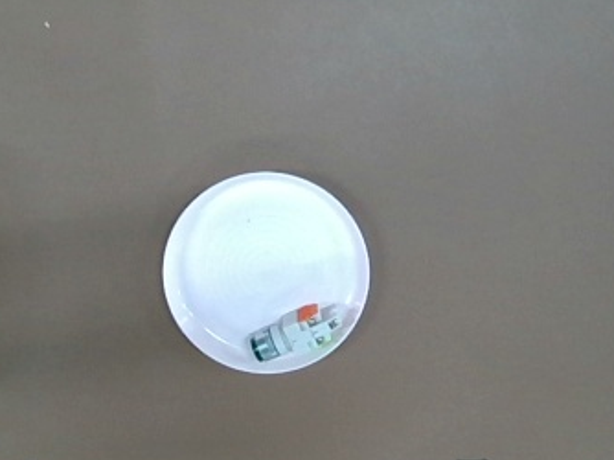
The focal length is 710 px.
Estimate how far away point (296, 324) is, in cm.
63.7
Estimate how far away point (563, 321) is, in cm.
65.8
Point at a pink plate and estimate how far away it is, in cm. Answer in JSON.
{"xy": [252, 245], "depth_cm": 64.6}
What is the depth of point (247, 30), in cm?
61.9
